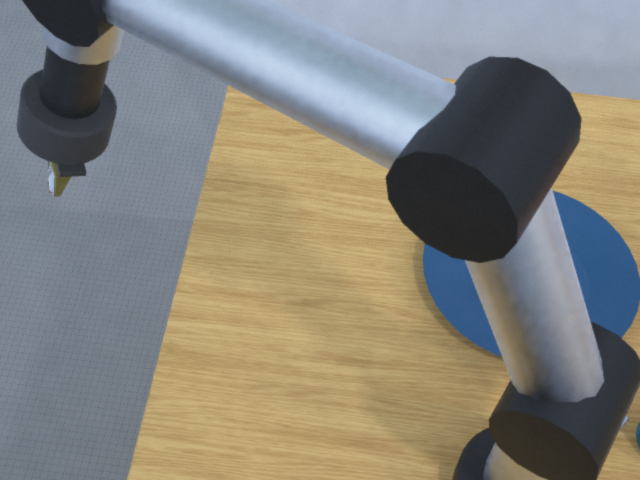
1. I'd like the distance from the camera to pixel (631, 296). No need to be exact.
899 mm
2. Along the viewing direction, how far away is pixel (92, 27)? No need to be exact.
640 mm
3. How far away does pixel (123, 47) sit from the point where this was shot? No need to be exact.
2173 mm
